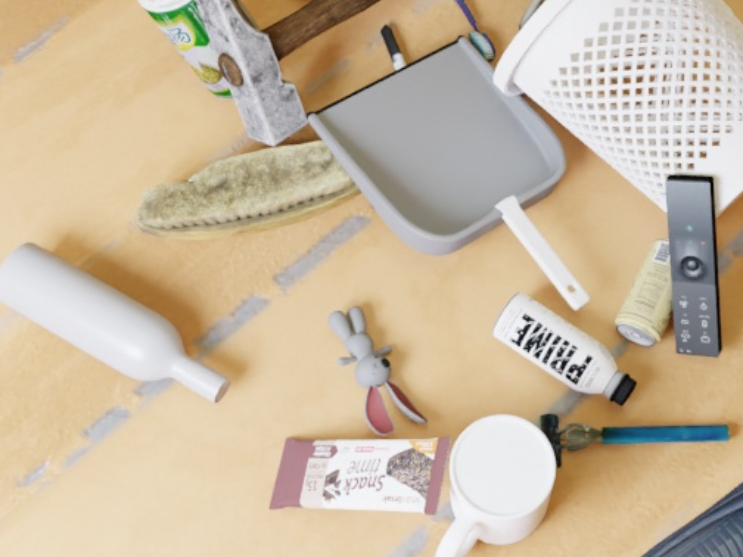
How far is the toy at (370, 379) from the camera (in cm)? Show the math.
Opposite edges: (333, 311), (393, 431)
Actual span parallel to the image plane ≈ 10.3 cm
Span in pixels = √((393 − 333)² + (431 − 311)²) = 134 px
Focal length ≈ 1350 px
Distance from the camera = focal length × actual span ÷ span in pixels = 1350 × 10.3 ÷ 134 = 103.8 cm
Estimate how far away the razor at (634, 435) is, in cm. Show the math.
Opposite edges: (539, 428), (729, 439)
Actual span parallel to the image plane ≈ 14.4 cm
Span in pixels = √((729 − 539)² + (439 − 428)²) = 190 px
Distance from the camera = focal length × actual span ÷ span in pixels = 1350 × 14.4 ÷ 190 = 102.3 cm
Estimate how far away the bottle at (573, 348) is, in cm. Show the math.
Opposite edges: (502, 310), (630, 396)
Actual span parallel to the image plane ≈ 11.9 cm
Span in pixels = √((630 − 502)² + (396 − 310)²) = 154 px
Distance from the camera = focal length × actual span ÷ span in pixels = 1350 × 11.9 ÷ 154 = 104.3 cm
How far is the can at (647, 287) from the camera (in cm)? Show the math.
Opposite edges: (668, 243), (622, 337)
Actual span parallel to the image plane ≈ 8.3 cm
Span in pixels = √((668 − 622)² + (337 − 243)²) = 105 px
Distance from the camera = focal length × actual span ÷ span in pixels = 1350 × 8.3 ÷ 105 = 106.7 cm
